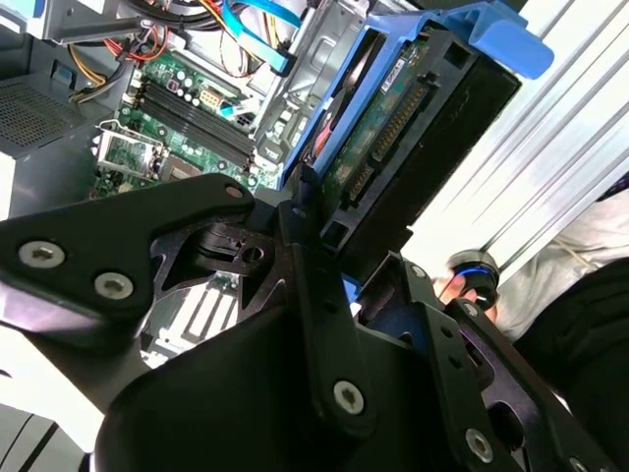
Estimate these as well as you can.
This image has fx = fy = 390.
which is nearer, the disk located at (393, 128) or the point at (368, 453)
the point at (368, 453)
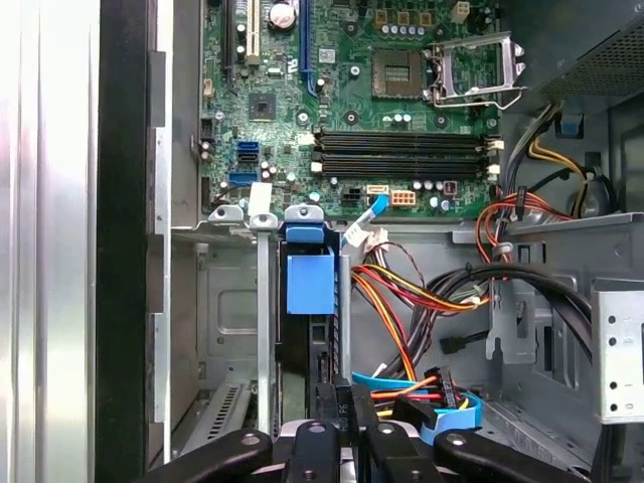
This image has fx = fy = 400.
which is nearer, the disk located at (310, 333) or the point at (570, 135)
the disk located at (310, 333)
